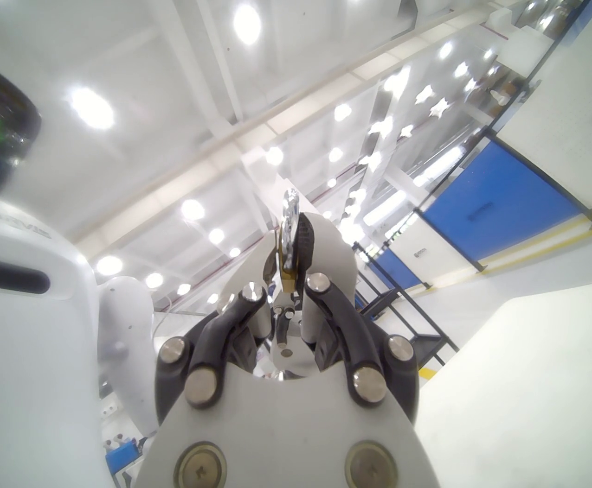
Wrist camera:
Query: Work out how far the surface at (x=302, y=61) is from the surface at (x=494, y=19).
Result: Close to 4.27m.
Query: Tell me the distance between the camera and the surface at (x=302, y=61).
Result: Roughly 3.17m from the viewpoint.
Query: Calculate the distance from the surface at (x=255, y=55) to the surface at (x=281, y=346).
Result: Best guess: 3.70m.
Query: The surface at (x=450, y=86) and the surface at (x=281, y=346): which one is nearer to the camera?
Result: the surface at (x=281, y=346)
